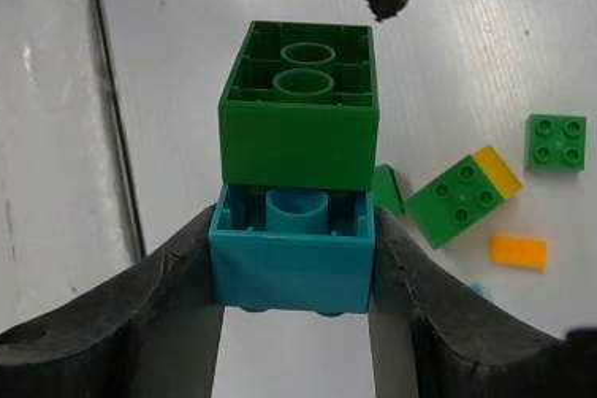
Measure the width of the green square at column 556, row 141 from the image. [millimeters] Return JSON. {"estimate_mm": 32}
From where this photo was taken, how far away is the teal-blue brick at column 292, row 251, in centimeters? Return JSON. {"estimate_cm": 11.8}
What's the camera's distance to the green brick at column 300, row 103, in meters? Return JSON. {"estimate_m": 0.128}
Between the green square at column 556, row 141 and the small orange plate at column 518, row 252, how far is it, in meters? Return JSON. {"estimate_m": 0.069}
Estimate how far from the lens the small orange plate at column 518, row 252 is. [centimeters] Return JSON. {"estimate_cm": 37.0}
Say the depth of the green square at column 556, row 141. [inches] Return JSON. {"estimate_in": 14.2}
